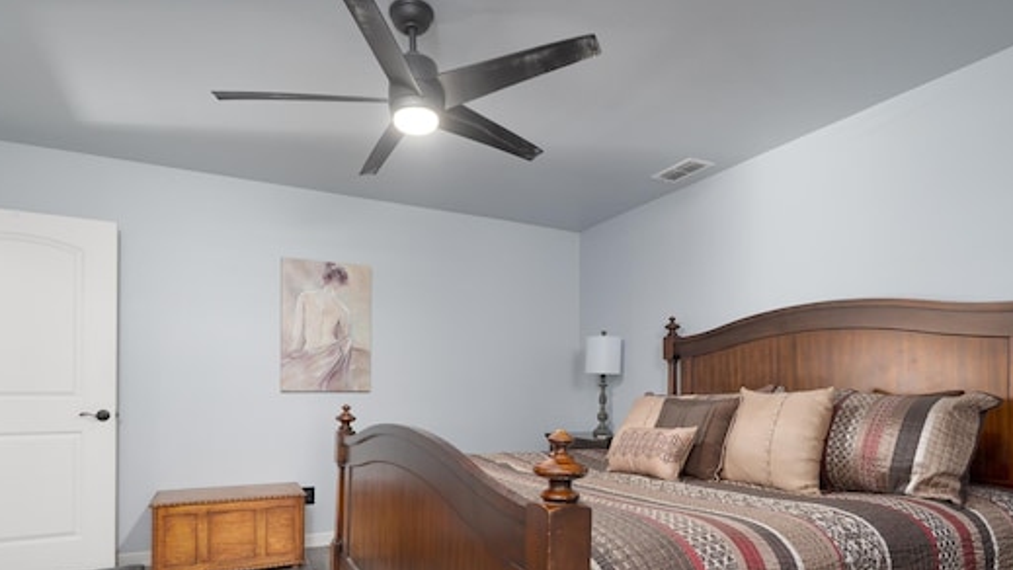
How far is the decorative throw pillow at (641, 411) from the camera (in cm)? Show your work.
Edge pixels: (617, 429), (665, 396)
Physical size ≈ 29.4 cm
Size in the image = √((665 - 617)² + (429 - 396)²) = 58 px
Focal length ≈ 590 px
Depth = focal length · physical size / size in the image = 590 · 29.4 / 58 = 299.1 cm
